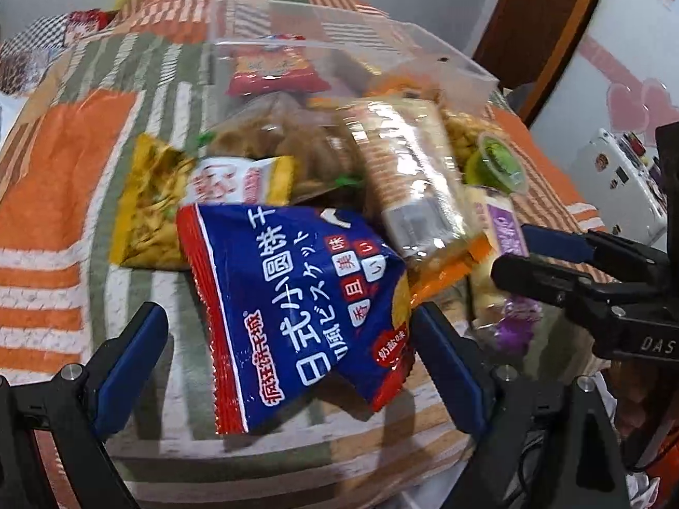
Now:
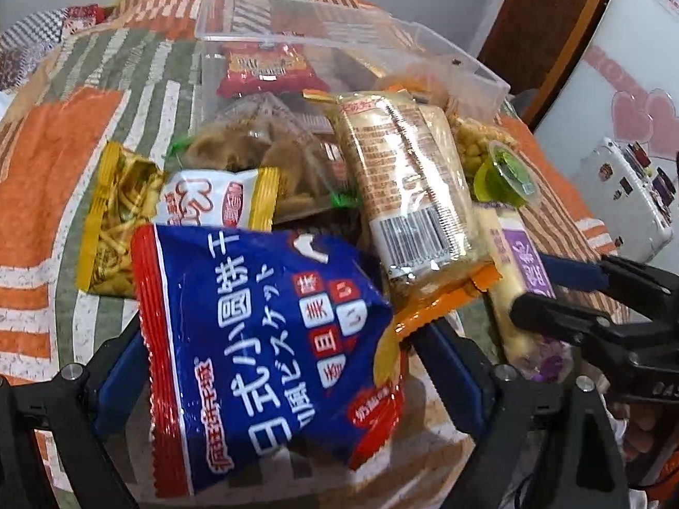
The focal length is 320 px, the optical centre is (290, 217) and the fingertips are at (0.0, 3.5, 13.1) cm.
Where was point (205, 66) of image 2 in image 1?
[217, 68]
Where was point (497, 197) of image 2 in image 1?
[486, 182]
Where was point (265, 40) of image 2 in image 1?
[269, 43]
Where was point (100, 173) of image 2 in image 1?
[133, 161]
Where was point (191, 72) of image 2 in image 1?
[200, 73]
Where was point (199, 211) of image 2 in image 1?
[224, 192]
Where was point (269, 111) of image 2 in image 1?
[282, 109]
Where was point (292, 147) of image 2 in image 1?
[302, 138]
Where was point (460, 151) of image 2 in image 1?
[451, 143]
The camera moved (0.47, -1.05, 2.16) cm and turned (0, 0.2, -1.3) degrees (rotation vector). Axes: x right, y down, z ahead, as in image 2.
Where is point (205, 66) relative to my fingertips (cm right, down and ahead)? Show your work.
Same point in image 1: (217, 68)
Lens distortion: too large to triangulate
Estimated depth ≈ 17.0 cm
Right of the camera ≈ -5.0 cm
Down from the camera ≈ -9.0 cm
From the fingertips = (right, down, depth) − fingertips = (-5.0, -9.0, 17.0) − (0.0, 3.5, 13.1) = (-5.0, -12.5, 3.9) cm
Between the fingers? no
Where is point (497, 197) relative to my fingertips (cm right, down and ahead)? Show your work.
Same point in image 1: (486, 182)
Lens distortion: too large to triangulate
Estimated depth ≈ 18.6 cm
Right of the camera ≈ 14.2 cm
Down from the camera ≈ -1.4 cm
From the fingertips = (right, down, depth) − fingertips = (14.2, -1.4, 18.6) − (0.0, 3.5, 13.1) = (14.2, -4.9, 5.5) cm
Between the fingers? no
